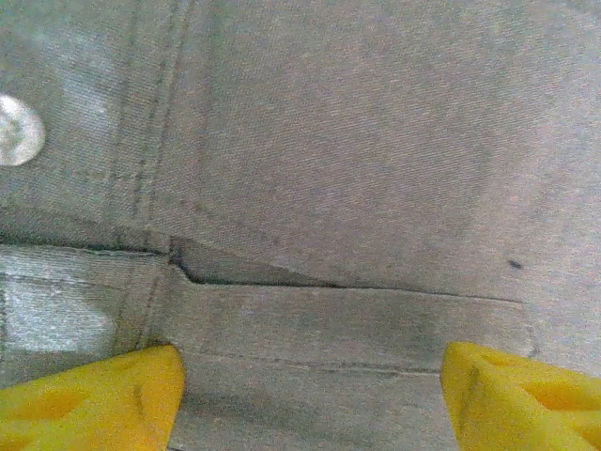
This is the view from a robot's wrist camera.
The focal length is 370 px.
Q: Would you say point (122, 107) or point (577, 338) is farther from the camera?
A: Point (577, 338)
Q: What's the range from the camera to point (14, 365)?
A: About 8.3 cm
Q: Kindly provide the distance between point (577, 338) and point (221, 124).
A: About 12.2 cm
Q: How much distance lies between point (581, 241) and point (137, 304), point to point?
A: About 11.7 cm
Q: Using depth, how far is point (122, 107) from point (14, 365)?
A: About 6.4 cm
Q: How far is point (468, 154) from me, looking through this camera?
A: About 8.7 cm
Q: point (581, 241) further from lens than point (221, 124)
Reply YES or NO.
A: YES
